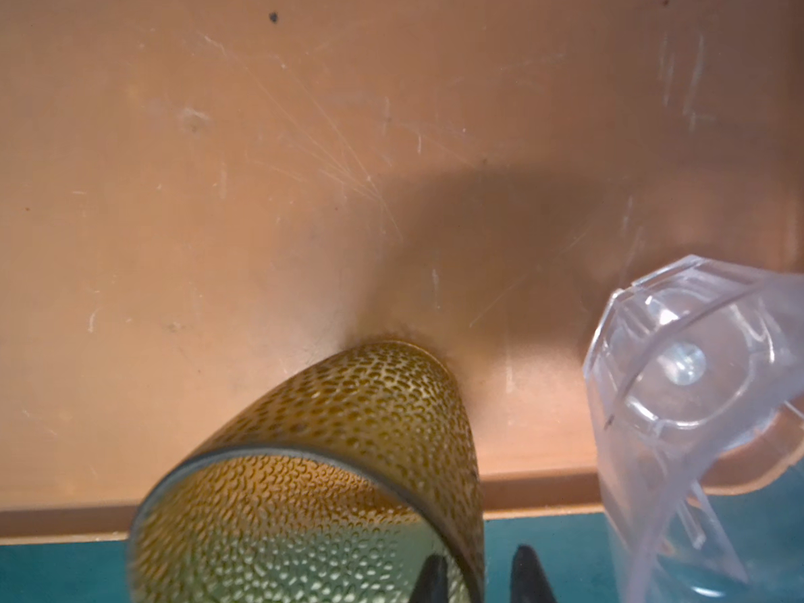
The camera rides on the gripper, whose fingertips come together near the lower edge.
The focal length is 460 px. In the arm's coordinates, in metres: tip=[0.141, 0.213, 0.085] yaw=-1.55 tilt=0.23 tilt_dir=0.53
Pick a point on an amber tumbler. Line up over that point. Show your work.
Amber tumbler: at (282, 595)
Going straight down, the gripper lands at: (464, 576)
Offset right in the picture ≈ -0.047 m
Offset up in the picture ≈ -0.020 m
Picture right, in the arm's axes = (cos(yaw), sin(yaw)) = (cos(-1.55), sin(-1.55)) = (0.021, -1.000)
Picture up, in the arm's axes = (-sin(yaw), cos(yaw)) = (1.000, 0.021)
Move = offset right × picture right + offset up × picture up = -0.047 × (0.021, -1.000) + (-0.020) × (1.000, 0.021) = (-0.021, 0.047) m
New position = tip + move = (0.141, 0.213) + (-0.021, 0.047) = (0.120, 0.260) m
Distance to move = √((-0.021)² + 0.047²) = 0.051 m
Lined up before the move (within 0.02 m)? 0.051 ≥ 0.02, so no
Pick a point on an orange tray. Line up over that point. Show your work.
Orange tray: at (174, 168)
Going straight down, the gripper lands at: (464, 576)
Offset right in the picture ≈ -0.103 m
Offset up in the picture ≈ 0.078 m
Picture right, in the arm's axes = (cos(yaw), sin(yaw)) = (cos(-1.55), sin(-1.55)) = (0.021, -1.000)
Picture up, in the arm's axes = (-sin(yaw), cos(yaw)) = (1.000, 0.021)
Move = offset right × picture right + offset up × picture up = -0.103 × (0.021, -1.000) + 0.078 × (1.000, 0.021) = (0.076, 0.105) m
New position = tip + move = (0.141, 0.213) + (0.076, 0.105) = (0.217, 0.318) m
Distance to move = √(0.076² + 0.105²) = 0.130 m
Lined up before the move (within 0.02 m)? 0.130 ≥ 0.02, so no
